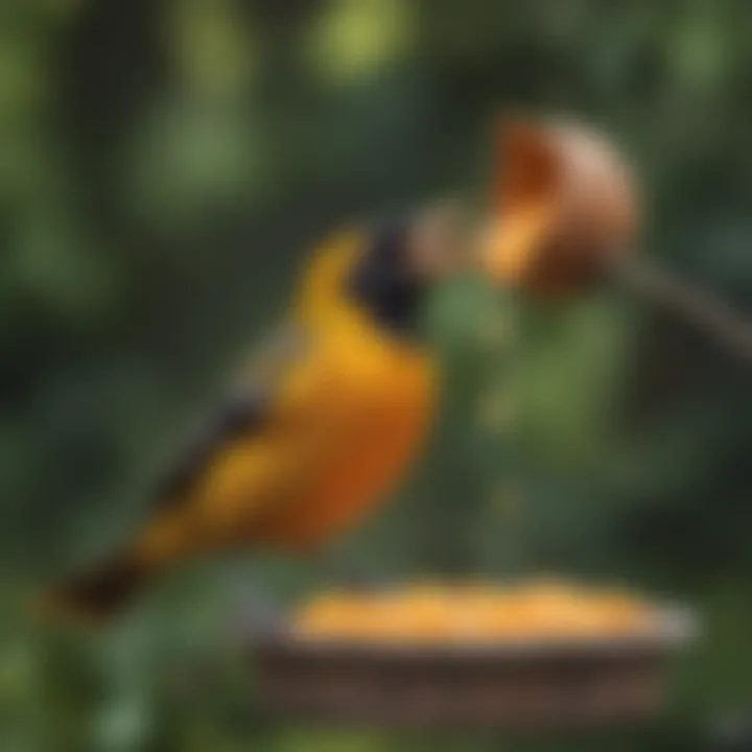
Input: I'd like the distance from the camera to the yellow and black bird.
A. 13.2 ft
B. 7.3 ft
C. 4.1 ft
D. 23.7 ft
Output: C. 4.1 ft
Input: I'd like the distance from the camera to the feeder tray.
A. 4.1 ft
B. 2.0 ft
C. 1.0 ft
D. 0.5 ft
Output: A. 4.1 ft
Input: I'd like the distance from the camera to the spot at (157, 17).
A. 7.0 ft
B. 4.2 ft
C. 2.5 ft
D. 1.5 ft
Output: B. 4.2 ft
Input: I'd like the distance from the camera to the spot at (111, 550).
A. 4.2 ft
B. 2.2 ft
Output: A. 4.2 ft
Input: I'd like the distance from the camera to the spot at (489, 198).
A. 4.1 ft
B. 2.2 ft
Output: A. 4.1 ft
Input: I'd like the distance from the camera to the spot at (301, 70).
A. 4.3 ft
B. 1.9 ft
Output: A. 4.3 ft
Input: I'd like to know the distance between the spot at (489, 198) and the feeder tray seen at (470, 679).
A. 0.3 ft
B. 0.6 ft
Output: B. 0.6 ft
